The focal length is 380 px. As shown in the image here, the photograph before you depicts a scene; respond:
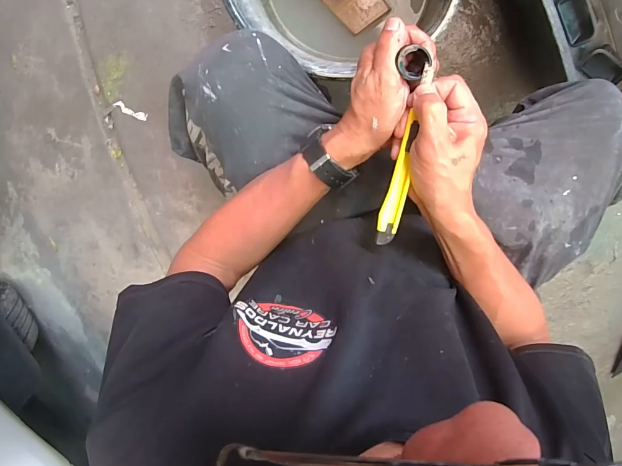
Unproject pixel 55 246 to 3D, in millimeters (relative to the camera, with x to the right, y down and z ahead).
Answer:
(-855, 66, 1067)

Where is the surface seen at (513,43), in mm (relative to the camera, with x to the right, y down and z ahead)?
(385, -355, 581)

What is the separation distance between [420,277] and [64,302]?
4.622ft

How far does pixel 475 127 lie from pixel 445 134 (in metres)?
0.033

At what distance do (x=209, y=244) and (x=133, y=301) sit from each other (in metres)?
0.099

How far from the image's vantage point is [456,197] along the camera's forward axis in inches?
11.79

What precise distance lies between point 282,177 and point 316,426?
0.745ft

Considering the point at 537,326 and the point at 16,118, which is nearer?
the point at 537,326

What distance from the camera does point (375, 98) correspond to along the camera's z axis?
11.66 inches

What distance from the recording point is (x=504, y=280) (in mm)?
347

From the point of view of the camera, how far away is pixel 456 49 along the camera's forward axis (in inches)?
24.72

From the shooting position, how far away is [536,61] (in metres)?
0.558

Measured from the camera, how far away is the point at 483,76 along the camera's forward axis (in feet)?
2.110

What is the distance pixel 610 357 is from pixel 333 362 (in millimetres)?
1121

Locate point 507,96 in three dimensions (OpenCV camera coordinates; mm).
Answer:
(390, -265, 644)

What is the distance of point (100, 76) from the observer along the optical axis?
0.765m

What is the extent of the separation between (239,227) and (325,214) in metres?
0.106

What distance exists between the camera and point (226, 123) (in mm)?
357

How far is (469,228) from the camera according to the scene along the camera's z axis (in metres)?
0.317

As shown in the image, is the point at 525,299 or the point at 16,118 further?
the point at 16,118
